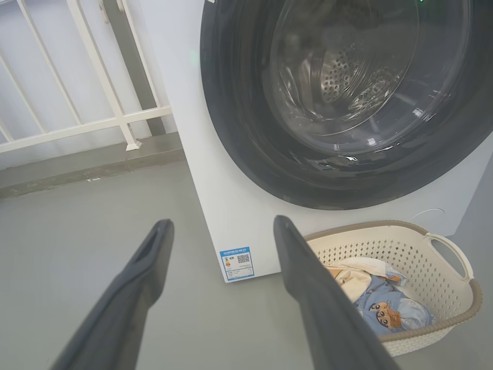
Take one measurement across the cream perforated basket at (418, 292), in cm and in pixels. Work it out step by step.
True span ≈ 22.0 cm
Edges: (366, 223), (448, 332)
Span in the image = √((448 − 366)² + (332 − 223)²) = 136 px
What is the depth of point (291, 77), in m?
0.390
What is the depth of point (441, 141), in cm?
39.5
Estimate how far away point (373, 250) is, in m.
0.532
